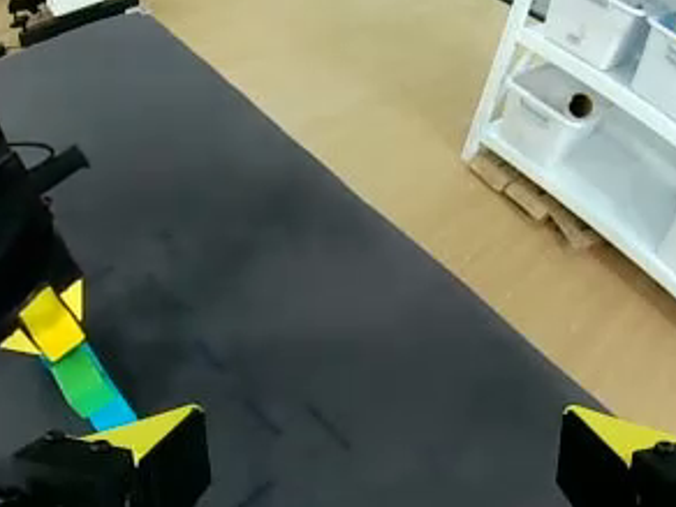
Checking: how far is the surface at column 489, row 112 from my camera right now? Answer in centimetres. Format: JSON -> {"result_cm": 155.2}
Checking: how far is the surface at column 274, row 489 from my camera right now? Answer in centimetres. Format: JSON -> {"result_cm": 30.8}
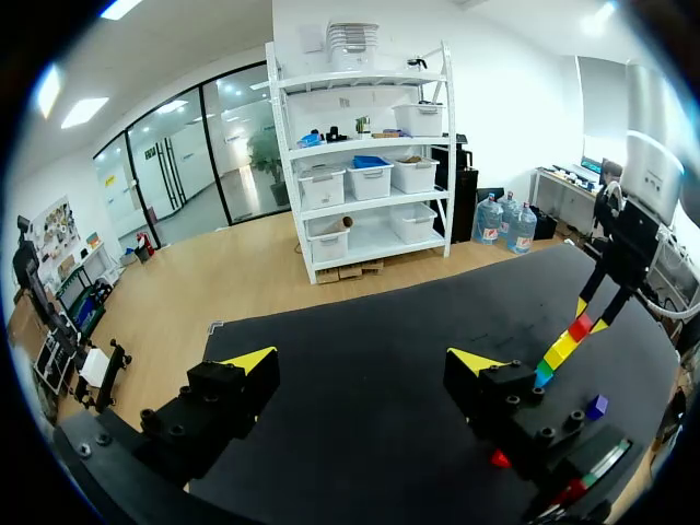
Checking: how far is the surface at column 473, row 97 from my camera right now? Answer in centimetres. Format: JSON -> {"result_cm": 148.2}
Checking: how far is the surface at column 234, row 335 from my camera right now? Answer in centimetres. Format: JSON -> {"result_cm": 41.6}
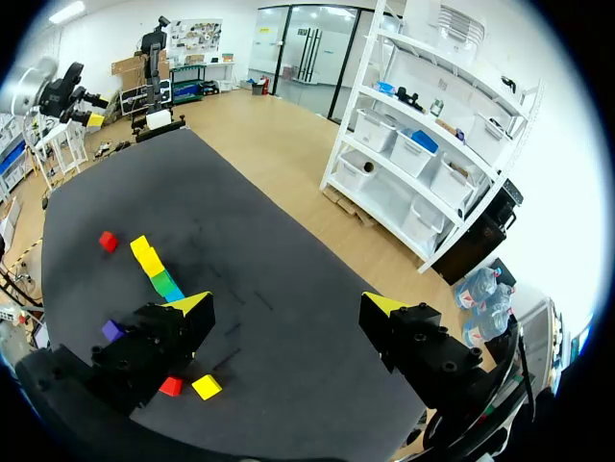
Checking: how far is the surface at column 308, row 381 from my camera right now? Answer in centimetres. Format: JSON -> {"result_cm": 25.3}
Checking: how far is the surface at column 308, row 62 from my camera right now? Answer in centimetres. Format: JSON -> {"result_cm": 260.6}
